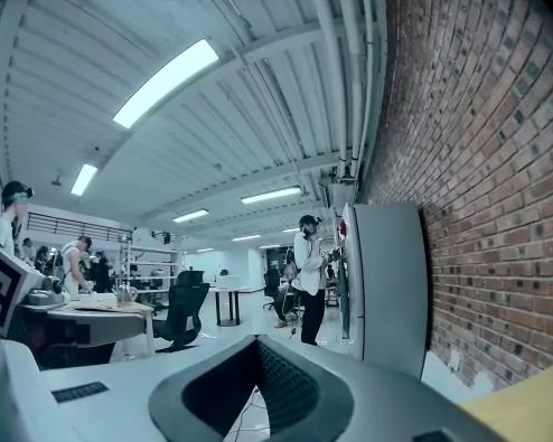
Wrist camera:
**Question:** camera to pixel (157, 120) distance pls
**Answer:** Maybe 67.4 inches.

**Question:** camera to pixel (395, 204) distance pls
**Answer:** Maybe 46.6 inches.

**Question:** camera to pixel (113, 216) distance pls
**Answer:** Maybe 139.5 inches.

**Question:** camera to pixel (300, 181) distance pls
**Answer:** Maybe 136.5 inches.

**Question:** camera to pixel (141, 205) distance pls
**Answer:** Maybe 142.2 inches.

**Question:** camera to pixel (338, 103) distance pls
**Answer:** Maybe 59.2 inches.

